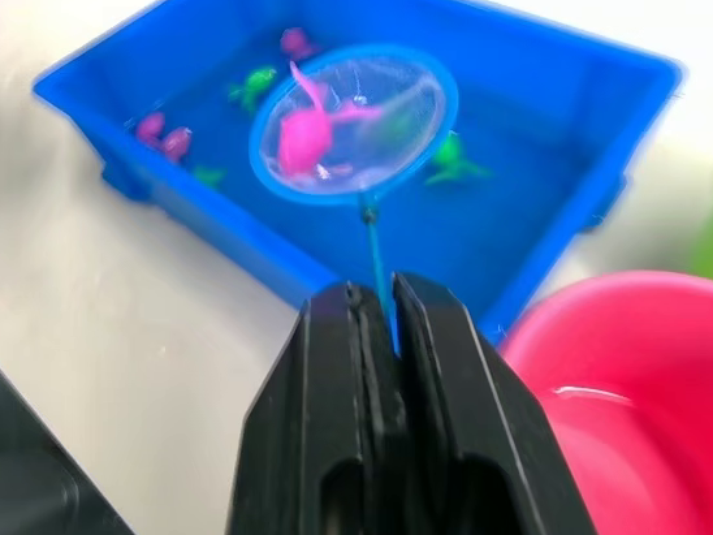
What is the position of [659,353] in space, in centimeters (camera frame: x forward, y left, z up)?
(18.9, -11.2, -3.2)

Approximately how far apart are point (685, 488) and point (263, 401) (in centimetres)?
20.5

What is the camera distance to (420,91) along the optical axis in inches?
6.90

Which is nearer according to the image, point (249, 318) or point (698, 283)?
point (698, 283)

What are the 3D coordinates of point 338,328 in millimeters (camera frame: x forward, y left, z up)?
(71, 2, -8)

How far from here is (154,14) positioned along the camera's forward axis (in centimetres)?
32.2

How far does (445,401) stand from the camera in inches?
2.34

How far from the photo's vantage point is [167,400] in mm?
261

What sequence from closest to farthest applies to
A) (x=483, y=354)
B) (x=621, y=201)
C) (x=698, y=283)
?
(x=483, y=354) → (x=698, y=283) → (x=621, y=201)

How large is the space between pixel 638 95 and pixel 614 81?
0.013 m

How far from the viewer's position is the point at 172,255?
31.2 centimetres

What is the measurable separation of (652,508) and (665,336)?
0.071 m

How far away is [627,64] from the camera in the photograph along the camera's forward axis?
244 millimetres

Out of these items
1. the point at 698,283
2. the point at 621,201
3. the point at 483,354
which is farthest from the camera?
the point at 621,201

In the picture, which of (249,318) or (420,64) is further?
(249,318)

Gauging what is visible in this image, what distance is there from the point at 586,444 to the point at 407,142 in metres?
0.143

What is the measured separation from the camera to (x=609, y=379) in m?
0.211

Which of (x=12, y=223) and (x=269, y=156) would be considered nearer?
(x=269, y=156)

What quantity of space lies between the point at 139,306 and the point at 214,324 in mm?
52

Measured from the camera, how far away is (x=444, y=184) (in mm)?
286

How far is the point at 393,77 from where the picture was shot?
0.603 feet

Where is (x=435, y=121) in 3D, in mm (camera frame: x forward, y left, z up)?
(170, -26, 49)

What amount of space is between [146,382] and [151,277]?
0.067 m
